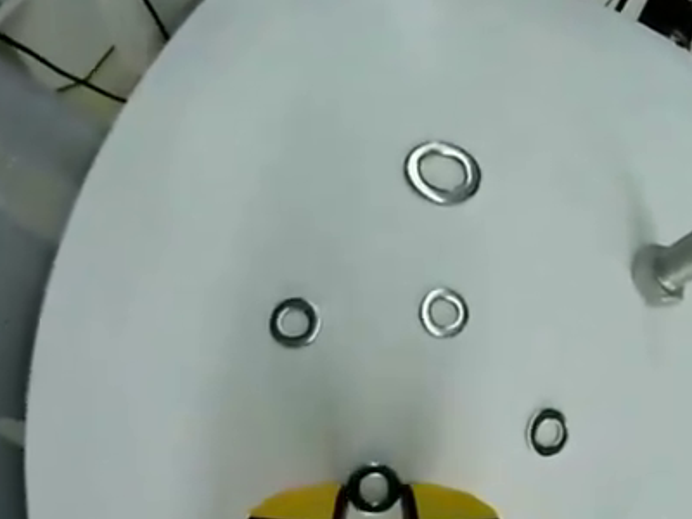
Less than 8 centimeters between the lens and the large washer at pixel column 443, row 173? Return a boolean.
Answer: False
Which is the far one, pixel column 75, row 121 or pixel column 571, row 253? Answer in a sentence.
Answer: Ranking pixel column 75, row 121 and pixel column 571, row 253 by depth, the farther comes out as pixel column 75, row 121.
Tell me the distance from the camera to pixel column 507, row 438. Tell me briefly.
Answer: The camera depth at pixel column 507, row 438 is 11.3 centimeters.
